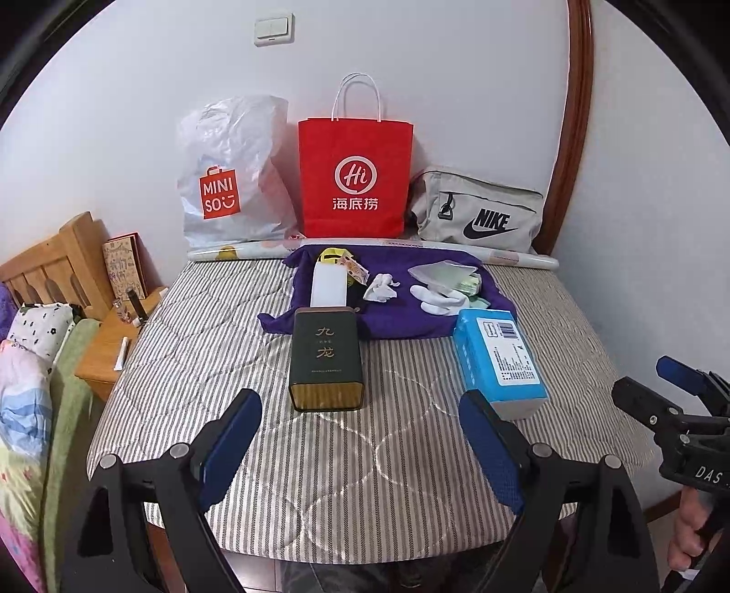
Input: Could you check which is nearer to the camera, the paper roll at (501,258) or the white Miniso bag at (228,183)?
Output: white Miniso bag
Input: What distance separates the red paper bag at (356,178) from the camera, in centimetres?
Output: 52.7
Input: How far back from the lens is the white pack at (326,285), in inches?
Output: 16.2
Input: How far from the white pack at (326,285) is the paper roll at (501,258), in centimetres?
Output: 42.1
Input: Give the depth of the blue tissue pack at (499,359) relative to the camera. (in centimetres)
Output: 31.6
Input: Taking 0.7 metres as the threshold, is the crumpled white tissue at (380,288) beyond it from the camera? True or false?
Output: false
